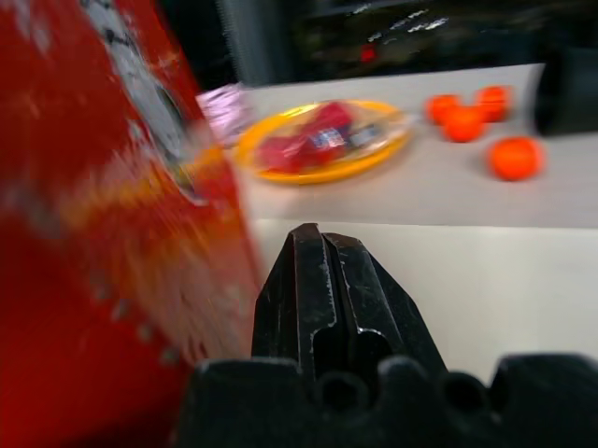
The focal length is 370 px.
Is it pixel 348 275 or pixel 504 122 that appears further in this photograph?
pixel 504 122

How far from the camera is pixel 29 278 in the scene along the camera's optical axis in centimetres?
7.5

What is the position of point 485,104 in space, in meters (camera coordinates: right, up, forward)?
(0.203, 0.127, 0.395)

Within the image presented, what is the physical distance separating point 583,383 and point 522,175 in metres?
0.29

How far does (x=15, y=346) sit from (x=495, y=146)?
33.7 cm

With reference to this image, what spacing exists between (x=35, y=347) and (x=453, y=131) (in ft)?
1.26

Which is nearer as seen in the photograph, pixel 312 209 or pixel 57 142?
pixel 57 142

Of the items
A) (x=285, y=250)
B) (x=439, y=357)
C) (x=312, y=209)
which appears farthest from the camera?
(x=312, y=209)

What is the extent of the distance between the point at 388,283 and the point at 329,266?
12 millimetres

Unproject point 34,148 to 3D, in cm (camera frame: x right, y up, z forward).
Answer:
(-5.4, 1.5, 7.5)

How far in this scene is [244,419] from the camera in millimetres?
48

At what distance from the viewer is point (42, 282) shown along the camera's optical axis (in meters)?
0.08

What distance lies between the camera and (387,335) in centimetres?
6.2

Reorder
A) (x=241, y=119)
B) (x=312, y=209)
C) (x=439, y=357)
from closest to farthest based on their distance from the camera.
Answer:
1. (x=439, y=357)
2. (x=312, y=209)
3. (x=241, y=119)

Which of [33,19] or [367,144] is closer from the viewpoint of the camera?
[33,19]

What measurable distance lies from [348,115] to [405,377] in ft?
1.18

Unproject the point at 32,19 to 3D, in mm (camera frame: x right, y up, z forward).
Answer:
(-53, 41, 73)

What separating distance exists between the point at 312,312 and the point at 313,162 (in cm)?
31.9

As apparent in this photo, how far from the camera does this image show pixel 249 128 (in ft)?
1.61

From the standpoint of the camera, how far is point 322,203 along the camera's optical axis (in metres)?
0.34

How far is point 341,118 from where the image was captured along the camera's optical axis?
1.251ft

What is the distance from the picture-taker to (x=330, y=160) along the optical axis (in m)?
0.38

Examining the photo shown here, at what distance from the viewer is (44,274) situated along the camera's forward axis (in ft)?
0.25
